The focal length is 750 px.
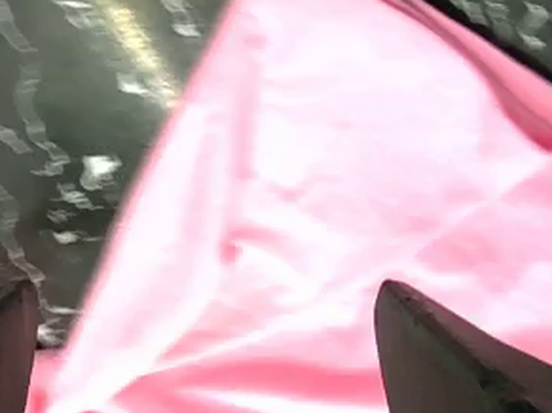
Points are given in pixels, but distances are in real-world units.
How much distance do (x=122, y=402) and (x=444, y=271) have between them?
203mm

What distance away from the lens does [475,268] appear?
0.904ft

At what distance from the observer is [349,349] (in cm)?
32.9

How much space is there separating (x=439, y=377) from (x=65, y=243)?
259mm

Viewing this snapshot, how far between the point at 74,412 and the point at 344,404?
0.164 metres

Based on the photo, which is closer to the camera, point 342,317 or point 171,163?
point 171,163

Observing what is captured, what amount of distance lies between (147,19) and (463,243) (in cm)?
13.5

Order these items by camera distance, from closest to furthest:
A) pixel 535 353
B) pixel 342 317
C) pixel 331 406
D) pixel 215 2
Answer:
pixel 215 2 < pixel 535 353 < pixel 342 317 < pixel 331 406

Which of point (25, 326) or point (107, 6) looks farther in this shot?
point (107, 6)

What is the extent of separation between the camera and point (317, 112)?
249 mm

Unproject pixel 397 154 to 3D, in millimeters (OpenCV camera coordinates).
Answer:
(40, -17, 251)

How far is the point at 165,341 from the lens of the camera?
0.341 metres

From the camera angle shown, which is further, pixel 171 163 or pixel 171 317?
pixel 171 317

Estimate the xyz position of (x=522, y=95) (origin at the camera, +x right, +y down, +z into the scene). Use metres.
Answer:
(0.072, -0.033, 0.224)

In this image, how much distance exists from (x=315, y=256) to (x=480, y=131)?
3.46 inches

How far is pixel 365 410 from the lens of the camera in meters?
0.334

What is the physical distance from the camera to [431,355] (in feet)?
0.376

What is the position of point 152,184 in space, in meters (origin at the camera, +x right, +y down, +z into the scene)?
(-0.048, -0.008, 0.287)

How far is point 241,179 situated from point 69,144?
0.243 ft

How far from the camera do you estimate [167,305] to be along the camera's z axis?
32.8 cm

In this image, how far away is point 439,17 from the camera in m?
0.215

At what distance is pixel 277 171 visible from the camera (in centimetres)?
27.2

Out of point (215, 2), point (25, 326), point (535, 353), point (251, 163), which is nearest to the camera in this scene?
point (25, 326)
